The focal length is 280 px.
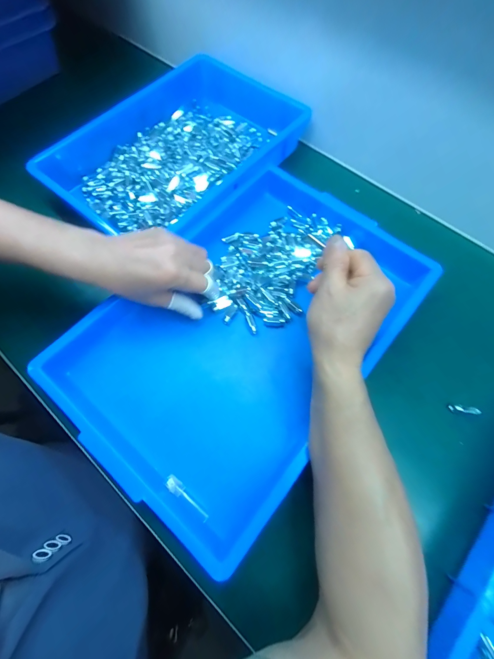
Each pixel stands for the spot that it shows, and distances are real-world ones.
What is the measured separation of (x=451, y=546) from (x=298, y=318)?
0.291 meters

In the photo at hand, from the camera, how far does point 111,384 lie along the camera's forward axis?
12.99 inches

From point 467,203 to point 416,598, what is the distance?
555 mm

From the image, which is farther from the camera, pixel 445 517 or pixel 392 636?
pixel 445 517

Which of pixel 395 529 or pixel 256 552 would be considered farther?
pixel 256 552

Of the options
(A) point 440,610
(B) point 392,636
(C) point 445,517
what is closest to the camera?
(B) point 392,636

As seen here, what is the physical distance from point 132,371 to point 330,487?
0.818 feet

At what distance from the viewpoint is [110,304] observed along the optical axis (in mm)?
327

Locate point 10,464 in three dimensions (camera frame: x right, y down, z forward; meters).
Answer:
(-0.223, 0.127, 0.258)

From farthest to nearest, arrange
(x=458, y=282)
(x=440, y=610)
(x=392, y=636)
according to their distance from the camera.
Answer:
1. (x=458, y=282)
2. (x=440, y=610)
3. (x=392, y=636)

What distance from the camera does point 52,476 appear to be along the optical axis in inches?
11.13

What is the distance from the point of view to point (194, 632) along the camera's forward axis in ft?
1.390

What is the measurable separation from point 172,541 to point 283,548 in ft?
0.378

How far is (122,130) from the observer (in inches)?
17.73

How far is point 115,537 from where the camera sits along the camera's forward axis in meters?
0.268

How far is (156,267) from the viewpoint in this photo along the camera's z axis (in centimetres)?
28.0

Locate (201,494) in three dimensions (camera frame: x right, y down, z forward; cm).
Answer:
(-4.7, 17.0, 28.6)

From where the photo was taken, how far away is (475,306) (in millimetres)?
399

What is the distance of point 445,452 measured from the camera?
0.324 metres

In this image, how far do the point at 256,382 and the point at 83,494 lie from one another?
222 mm

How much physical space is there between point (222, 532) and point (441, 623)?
21.1cm

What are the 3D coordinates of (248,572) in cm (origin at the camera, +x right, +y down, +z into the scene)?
(0.1, 23.4, 26.7)

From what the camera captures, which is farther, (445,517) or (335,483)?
(445,517)
